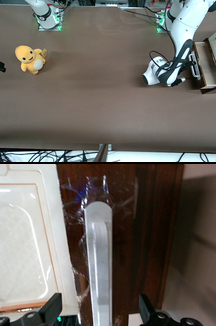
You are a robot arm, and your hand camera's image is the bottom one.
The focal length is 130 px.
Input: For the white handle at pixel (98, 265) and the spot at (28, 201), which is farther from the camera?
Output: spot at (28, 201)
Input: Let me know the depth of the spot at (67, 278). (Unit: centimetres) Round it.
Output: 29
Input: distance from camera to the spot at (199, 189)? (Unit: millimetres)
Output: 194
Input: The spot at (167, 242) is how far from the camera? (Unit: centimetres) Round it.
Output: 27
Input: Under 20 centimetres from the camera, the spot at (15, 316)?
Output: Nope
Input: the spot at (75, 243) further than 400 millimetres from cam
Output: Nope
